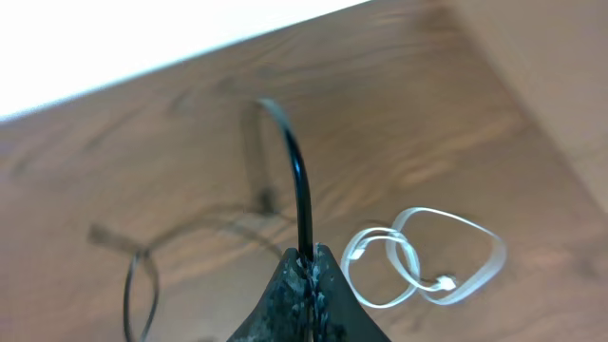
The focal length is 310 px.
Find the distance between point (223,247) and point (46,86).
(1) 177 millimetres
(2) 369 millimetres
(2) 369 millimetres
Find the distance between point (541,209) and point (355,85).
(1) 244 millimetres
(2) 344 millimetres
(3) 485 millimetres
(2) 344 millimetres
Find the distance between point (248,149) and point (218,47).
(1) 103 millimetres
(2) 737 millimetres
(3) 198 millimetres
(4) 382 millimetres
(3) 198 millimetres
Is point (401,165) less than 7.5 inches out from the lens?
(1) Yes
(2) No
(2) No
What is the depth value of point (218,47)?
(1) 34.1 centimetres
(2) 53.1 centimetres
(2) 53.1 centimetres
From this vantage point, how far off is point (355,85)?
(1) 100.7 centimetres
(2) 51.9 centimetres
(2) 51.9 centimetres
